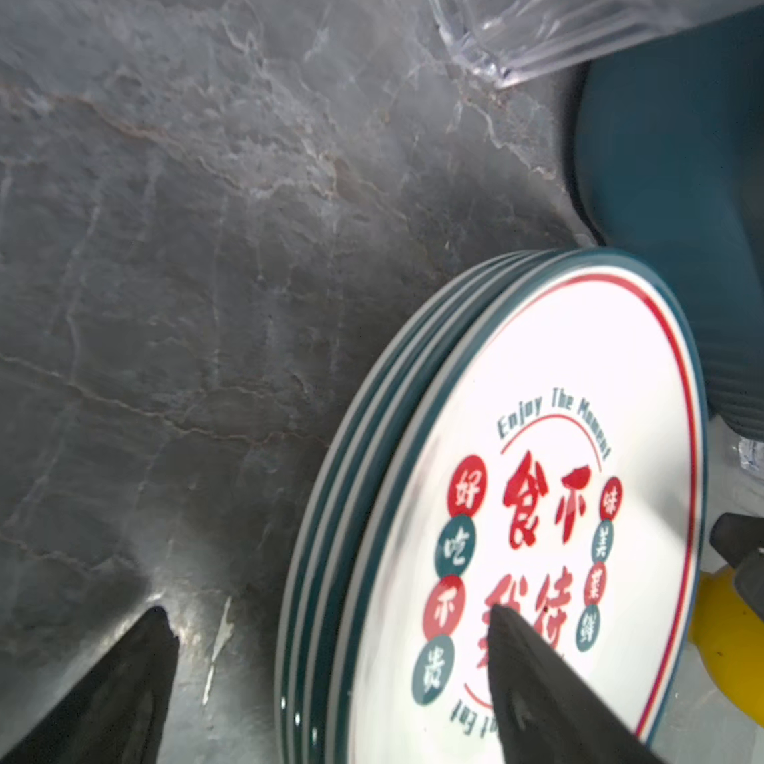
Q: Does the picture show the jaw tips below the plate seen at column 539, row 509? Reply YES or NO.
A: YES
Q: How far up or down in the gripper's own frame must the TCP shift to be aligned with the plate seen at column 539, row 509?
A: 23 millimeters down
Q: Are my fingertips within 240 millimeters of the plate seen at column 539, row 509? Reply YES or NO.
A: YES
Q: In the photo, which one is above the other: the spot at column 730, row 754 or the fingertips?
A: the fingertips
